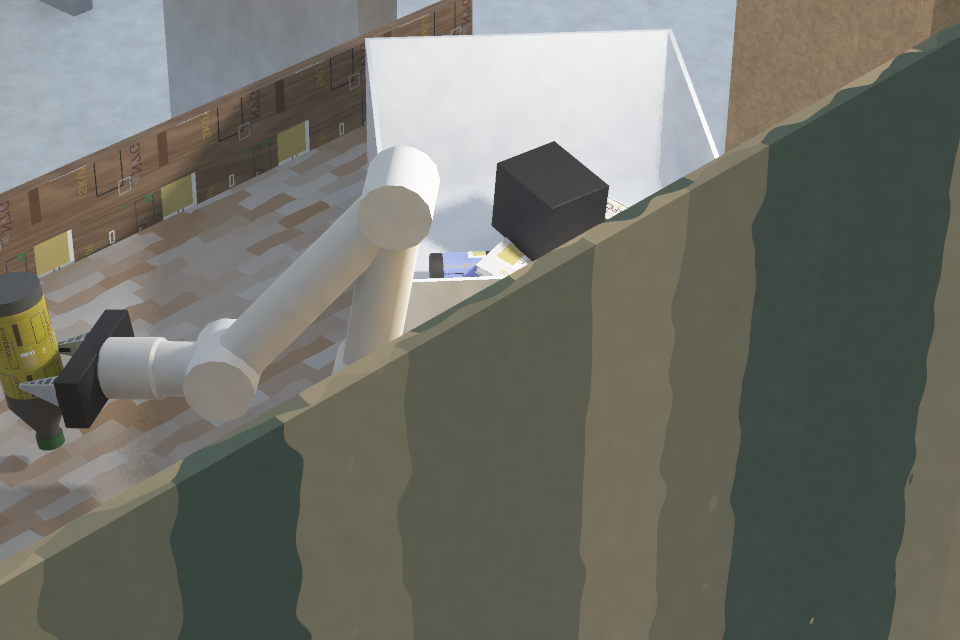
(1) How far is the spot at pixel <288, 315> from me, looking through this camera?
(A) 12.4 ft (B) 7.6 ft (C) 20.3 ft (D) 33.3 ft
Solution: B
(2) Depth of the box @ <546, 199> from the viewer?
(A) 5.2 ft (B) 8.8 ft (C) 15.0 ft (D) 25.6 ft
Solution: B
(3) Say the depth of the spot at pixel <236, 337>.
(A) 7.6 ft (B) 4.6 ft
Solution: A
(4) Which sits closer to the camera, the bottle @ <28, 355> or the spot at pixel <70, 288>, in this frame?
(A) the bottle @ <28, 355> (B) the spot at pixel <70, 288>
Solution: A
